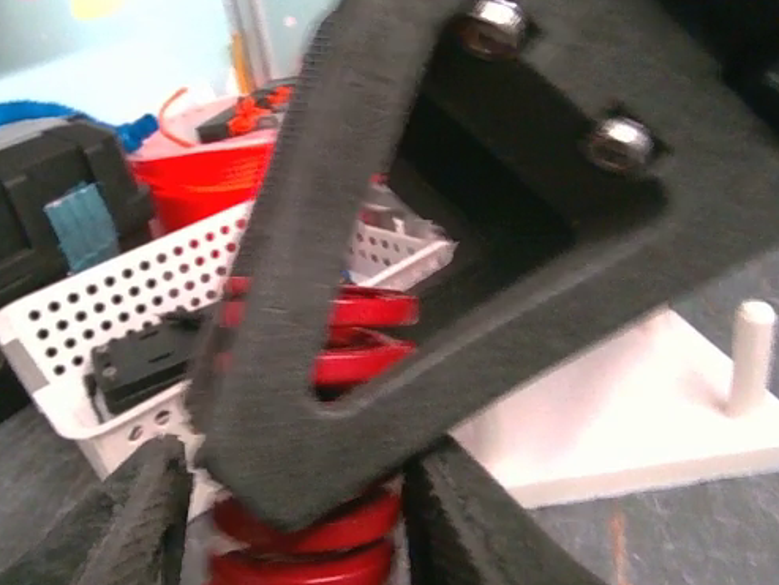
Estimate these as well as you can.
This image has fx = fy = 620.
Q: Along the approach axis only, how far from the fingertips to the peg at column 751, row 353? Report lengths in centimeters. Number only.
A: 16.8
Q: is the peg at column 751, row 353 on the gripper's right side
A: Yes.
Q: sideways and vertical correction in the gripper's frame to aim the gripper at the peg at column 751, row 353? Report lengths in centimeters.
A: right 20.5 / down 8.1
